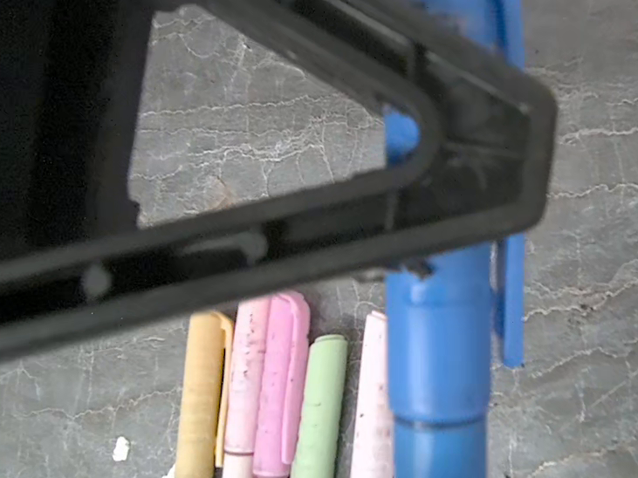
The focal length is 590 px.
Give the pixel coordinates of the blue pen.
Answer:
[438,439]

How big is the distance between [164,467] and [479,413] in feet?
0.644

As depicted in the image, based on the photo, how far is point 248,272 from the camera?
0.067 meters

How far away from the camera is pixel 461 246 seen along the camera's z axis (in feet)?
0.216

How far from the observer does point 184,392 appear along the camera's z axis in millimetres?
229

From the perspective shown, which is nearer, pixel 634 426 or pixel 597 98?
pixel 634 426

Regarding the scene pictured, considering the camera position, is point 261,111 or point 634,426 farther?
point 261,111

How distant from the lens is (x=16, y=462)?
290mm

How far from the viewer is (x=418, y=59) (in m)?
0.067

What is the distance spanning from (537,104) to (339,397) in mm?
149

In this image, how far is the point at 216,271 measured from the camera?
6.8 cm

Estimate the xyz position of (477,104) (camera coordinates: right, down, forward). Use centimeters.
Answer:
(1.9, -1.5, 6.6)

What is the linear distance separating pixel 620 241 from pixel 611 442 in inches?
2.13

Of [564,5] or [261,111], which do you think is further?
[261,111]

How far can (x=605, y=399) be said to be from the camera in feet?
0.520

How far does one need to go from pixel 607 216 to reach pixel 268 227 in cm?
13.6

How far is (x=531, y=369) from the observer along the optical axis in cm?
17.1

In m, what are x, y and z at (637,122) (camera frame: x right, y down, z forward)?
(0.098, -0.033, 0.166)
